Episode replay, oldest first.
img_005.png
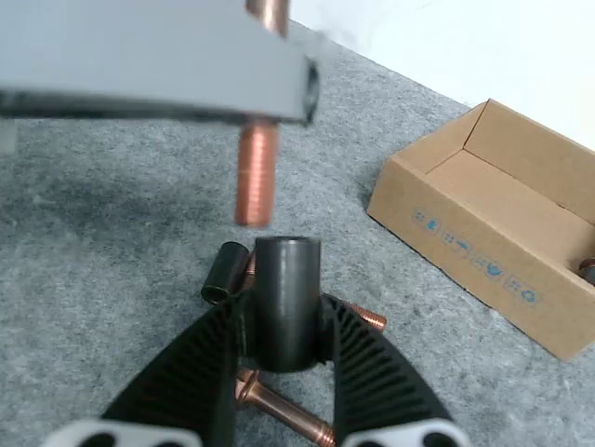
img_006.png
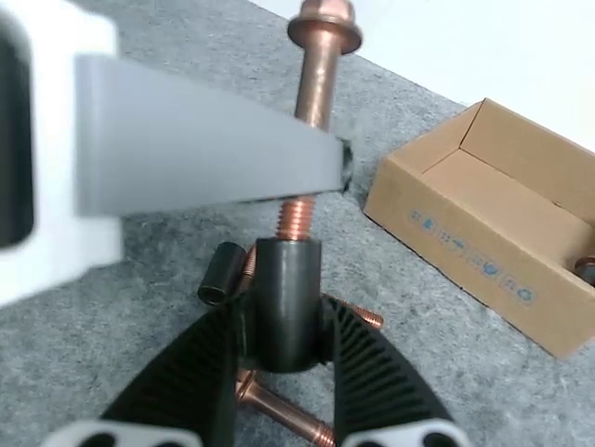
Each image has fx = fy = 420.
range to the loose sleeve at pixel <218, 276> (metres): 0.228
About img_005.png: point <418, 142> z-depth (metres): 0.287
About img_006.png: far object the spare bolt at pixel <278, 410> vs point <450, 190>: point <450, 190>
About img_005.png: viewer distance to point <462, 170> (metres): 0.358
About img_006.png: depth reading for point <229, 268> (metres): 0.234
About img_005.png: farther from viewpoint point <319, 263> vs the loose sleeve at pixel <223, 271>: loose sleeve at pixel <223, 271>
